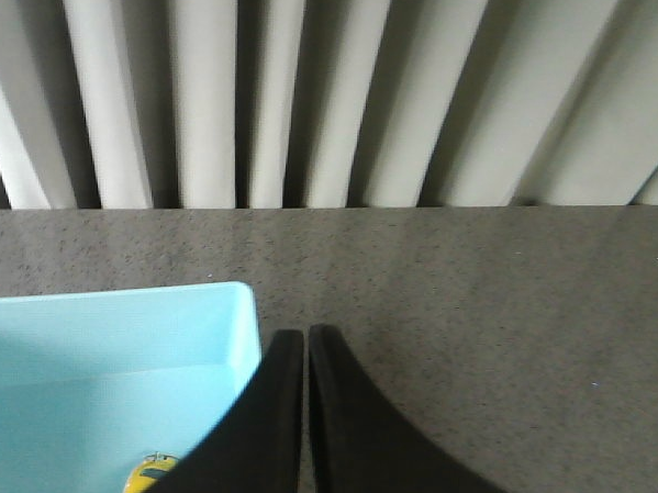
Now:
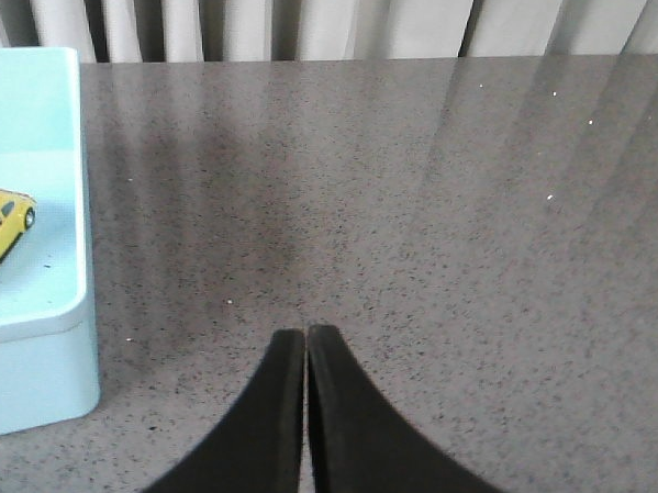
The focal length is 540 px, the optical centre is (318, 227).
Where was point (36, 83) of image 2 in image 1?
[202, 313]
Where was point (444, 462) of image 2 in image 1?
on the gripper
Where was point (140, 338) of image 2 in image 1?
out of view
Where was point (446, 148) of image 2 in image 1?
[635, 370]
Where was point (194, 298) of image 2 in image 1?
out of view
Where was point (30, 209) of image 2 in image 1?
hidden
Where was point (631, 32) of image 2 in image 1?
out of view
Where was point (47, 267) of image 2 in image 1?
out of view
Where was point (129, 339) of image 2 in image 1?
out of view
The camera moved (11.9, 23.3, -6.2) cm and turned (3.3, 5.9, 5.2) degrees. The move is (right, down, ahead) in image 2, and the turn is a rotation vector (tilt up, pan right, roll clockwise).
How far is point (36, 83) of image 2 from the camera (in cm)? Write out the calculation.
Match in image 1: (202, 313)
Lens distortion: small
Corrected for the turn = (202, 313) rotated by (-3.3, -5.9, -5.2) degrees = (151, 361)
Shift in y = 361 - 83 = 278 px
Pixels from centre = 361 - 227 = 134 px
Depth = (focal length * move down - pixels from centre * move ahead) / shift = (540 * 23.3 - 134 * (-6.2)) / 278 = (12582 - (-830.8)) / 278 = 13412.8 / 278 = 48.2 cm
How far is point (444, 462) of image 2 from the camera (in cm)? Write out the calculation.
Match in image 1: it moves with the camera, so can't triangulate
Depth: about 6.6 cm
